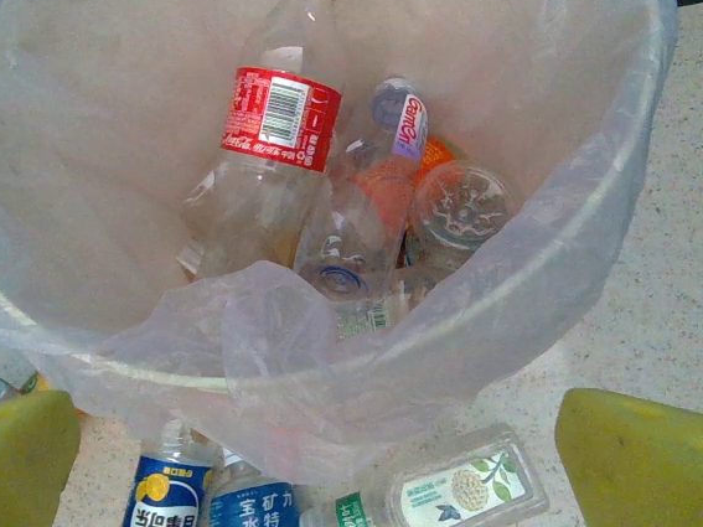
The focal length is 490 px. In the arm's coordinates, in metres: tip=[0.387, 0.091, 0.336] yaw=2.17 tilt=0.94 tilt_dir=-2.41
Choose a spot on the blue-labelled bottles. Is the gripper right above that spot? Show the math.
Blue-labelled bottles: pixel (171, 496)
Spot straight below the gripper: (339, 429)
Offset right in the image ≈ -0.155 m
Offset up in the image ≈ -0.021 m
Image right, in the arm's axes = (cos(yaw), sin(yaw)) = (cos(2.17), sin(2.17)) = (-0.564, 0.826)
Image up, in the arm's axes = (-sin(yaw), cos(yaw)) = (-0.826, -0.564)
Move = offset right * image right + offset up * image up = -0.155 * (-0.564, 0.826) + (-0.021) * (-0.826, -0.564) = (0.105, -0.116) m
Target = tip + move = (0.387, 0.091) + (0.105, -0.116) = (0.492, -0.025) m
Length of the move = sqrt(0.105^2 + (-0.116)^2) = 0.156 m
Lined up (within 0.02 m)? 0.156 >= 0.02, so no
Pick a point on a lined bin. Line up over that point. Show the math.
Lined bin: pixel (58, 180)
Spot straight below the gripper: (339, 429)
Offset right in the image ≈ -0.137 m
Offset up in the image ≈ 0.119 m
Image right, in the arm's axes = (cos(yaw), sin(yaw)) = (cos(2.17), sin(2.17)) = (-0.564, 0.826)
Image up, in the arm's axes = (-sin(yaw), cos(yaw)) = (-0.826, -0.564)
Move = offset right * image right + offset up * image up = -0.137 * (-0.564, 0.826) + 0.119 * (-0.826, -0.564) = (-0.021, -0.180) m
Target = tip + move = (0.387, 0.091) + (-0.021, -0.180) = (0.366, -0.089) m
Length of the move = sqrt((-0.021)^2 + (-0.180)^2) = 0.181 m
Lined up before moving (within 0.02 m)? 0.181 >= 0.02, so no
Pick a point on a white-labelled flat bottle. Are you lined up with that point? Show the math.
White-labelled flat bottle: pixel (454, 490)
Spot straight below the gripper: (339, 429)
Offset right in the image ≈ 0.041 m
Offset up in the image ≈ -0.018 m
Image right, in the arm's axes = (cos(yaw), sin(yaw)) = (cos(2.17), sin(2.17)) = (-0.564, 0.826)
Image up, in the arm's axes = (-sin(yaw), cos(yaw)) = (-0.826, -0.564)
Move = offset right * image right + offset up * image up = 0.041 * (-0.564, 0.826) + (-0.018) * (-0.826, -0.564) = (-0.008, 0.044) m
Target = tip + move = (0.387, 0.091) + (-0.008, 0.044) = (0.379, 0.135) m
Length of the move = sqrt((-0.008)^2 + 0.044^2) = 0.045 m
Lined up (within 0.02 m)? 0.045 >= 0.02, so no
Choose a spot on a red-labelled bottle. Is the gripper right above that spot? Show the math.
Red-labelled bottle: pixel (283, 118)
Spot straight below the gripper: (339, 429)
Offset right in the image ≈ -0.033 m
Offset up in the image ≈ 0.158 m
Image right, in the arm's axes = (cos(yaw), sin(yaw)) = (cos(2.17), sin(2.17)) = (-0.564, 0.826)
Image up, in the arm's axes = (-sin(yaw), cos(yaw)) = (-0.826, -0.564)
Move = offset right * image right + offset up * image up = -0.033 * (-0.564, 0.826) + 0.158 * (-0.826, -0.564) = (-0.112, -0.116) m
Target = tip + move = (0.387, 0.091) + (-0.112, -0.116) = (0.275, -0.025) m
Length of the move = sqrt((-0.112)^2 + (-0.116)^2) = 0.161 m
Lined up (within 0.02 m)? 0.161 >= 0.02, so no
